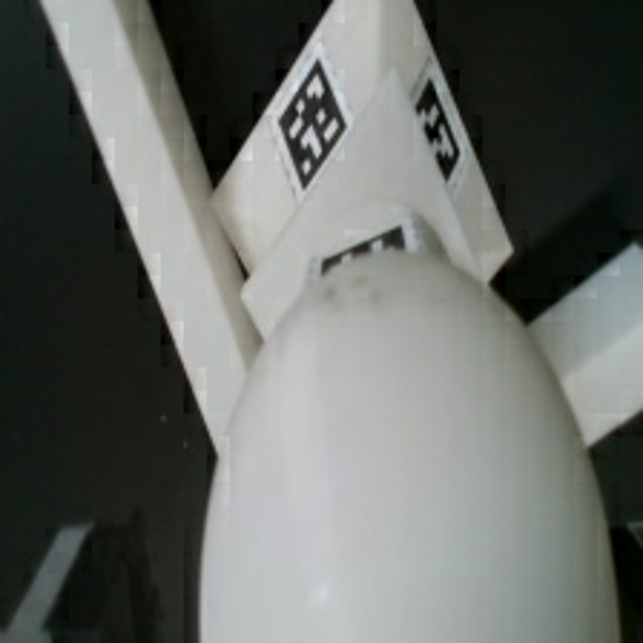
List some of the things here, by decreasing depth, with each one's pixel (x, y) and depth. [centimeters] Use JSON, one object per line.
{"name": "white rectangular block", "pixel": [592, 340], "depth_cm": 17.8}
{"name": "white rectangular block", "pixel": [340, 70], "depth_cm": 15.8}
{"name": "white rectangular block", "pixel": [388, 170], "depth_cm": 14.6}
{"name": "long white bar", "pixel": [113, 53], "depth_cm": 14.4}

